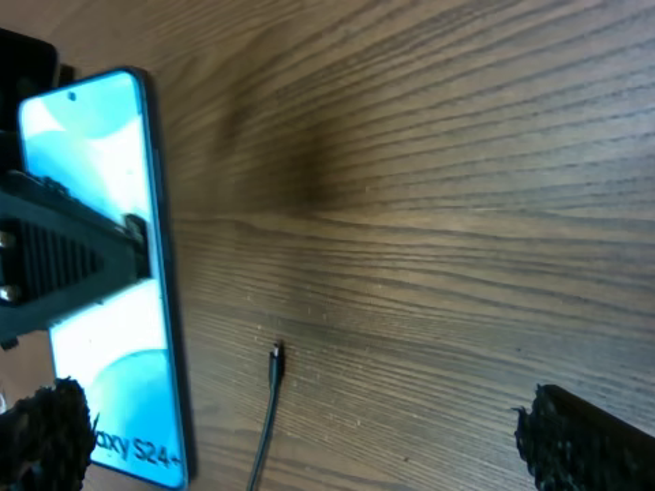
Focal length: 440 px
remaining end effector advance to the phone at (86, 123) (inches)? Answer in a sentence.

The remaining forward travel before the fingers are even with the phone at (86, 123) is 3.7 in.

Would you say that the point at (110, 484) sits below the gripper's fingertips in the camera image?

Yes.

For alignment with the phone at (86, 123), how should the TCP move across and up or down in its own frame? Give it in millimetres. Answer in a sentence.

The in-plane displacement from the gripper axis to the phone at (86, 123) amounts to 86 mm left and 44 mm up.

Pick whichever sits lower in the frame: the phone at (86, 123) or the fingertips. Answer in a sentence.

In the frame, the fingertips appear lower than the phone at (86, 123).

